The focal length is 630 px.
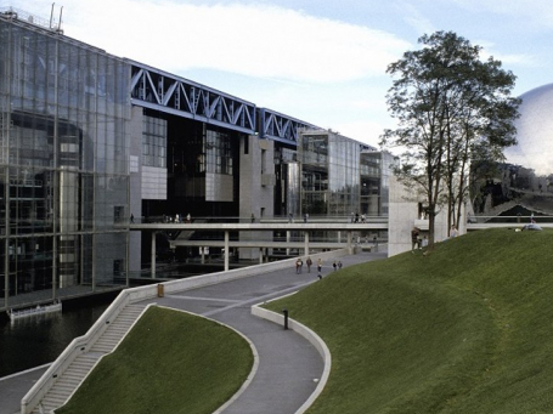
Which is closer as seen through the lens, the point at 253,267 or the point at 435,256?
the point at 435,256

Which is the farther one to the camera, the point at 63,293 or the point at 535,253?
the point at 63,293

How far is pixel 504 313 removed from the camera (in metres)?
23.3

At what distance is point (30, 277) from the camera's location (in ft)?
179

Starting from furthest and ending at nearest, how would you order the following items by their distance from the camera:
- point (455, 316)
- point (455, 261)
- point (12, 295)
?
point (12, 295) → point (455, 261) → point (455, 316)

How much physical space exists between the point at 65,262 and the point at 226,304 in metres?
24.2

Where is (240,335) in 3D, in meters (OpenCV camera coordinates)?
(-1.83, 6.49, 31.88)

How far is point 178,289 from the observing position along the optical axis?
1835 inches

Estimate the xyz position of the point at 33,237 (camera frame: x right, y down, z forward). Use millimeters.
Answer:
(-21106, 2638, 55134)

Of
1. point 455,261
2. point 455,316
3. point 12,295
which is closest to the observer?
point 455,316

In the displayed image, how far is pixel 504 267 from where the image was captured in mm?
28624

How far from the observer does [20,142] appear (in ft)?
176

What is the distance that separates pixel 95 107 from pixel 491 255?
4412 centimetres

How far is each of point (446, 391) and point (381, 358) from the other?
7115mm

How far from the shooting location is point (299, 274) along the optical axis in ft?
179

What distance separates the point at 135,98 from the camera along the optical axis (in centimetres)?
7851

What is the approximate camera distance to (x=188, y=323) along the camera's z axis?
119 feet

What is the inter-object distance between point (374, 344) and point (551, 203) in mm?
24353

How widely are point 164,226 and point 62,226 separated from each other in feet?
55.2

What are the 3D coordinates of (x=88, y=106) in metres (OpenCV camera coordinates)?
(-18.31, -9.81, 61.58)

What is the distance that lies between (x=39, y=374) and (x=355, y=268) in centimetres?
1950

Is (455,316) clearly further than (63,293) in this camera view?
No

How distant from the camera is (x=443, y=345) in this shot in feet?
70.2
